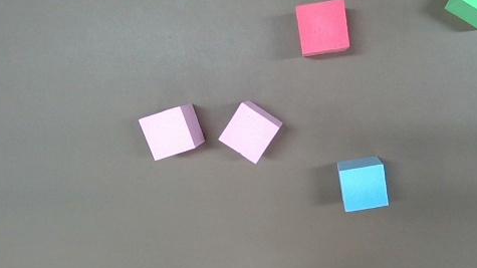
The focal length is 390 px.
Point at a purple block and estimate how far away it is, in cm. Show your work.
Pixel: (173, 132)
Edges: (165, 110), (179, 153)
Size in the image = sqrt((179 - 165)^2 + (153 - 110)^2) = 45 px
True size ≈ 6.0 cm
Depth = focal length * true size / size in the image = 390 * 6.0 / 45 = 52.0 cm
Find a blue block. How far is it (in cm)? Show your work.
Pixel: (363, 178)
Edges: (359, 158), (367, 208)
Size in the image = sqrt((367 - 359)^2 + (208 - 158)^2) = 51 px
True size ≈ 7.2 cm
Depth = focal length * true size / size in the image = 390 * 7.2 / 51 = 55.1 cm
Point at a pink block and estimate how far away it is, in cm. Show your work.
Pixel: (251, 129)
Edges: (237, 151), (263, 110)
Size in the image = sqrt((263 - 237)^2 + (151 - 110)^2) = 49 px
True size ≈ 6.5 cm
Depth = focal length * true size / size in the image = 390 * 6.5 / 49 = 51.7 cm
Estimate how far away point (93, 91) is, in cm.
57.7
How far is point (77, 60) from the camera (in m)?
0.568
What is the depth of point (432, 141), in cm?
57.9
